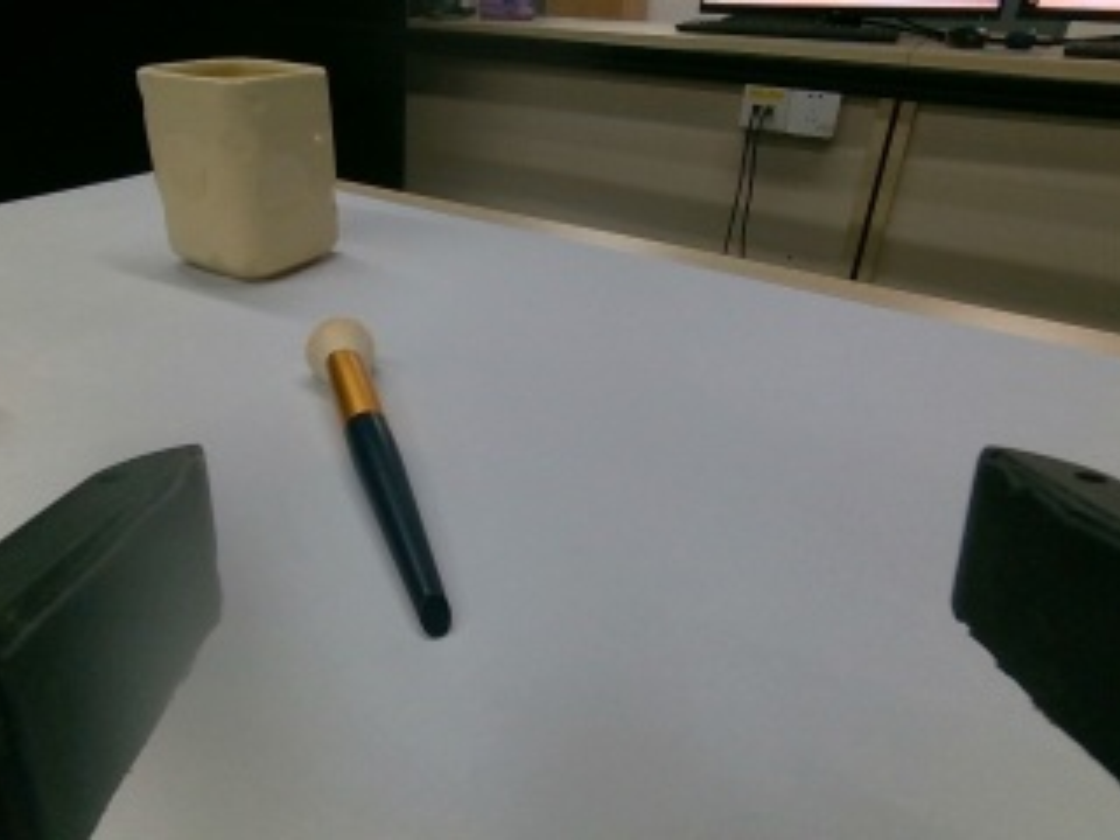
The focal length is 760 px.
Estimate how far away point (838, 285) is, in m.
0.51
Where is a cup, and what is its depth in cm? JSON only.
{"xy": [236, 113], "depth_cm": 38.5}
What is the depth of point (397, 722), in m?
0.18
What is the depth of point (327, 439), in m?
0.29
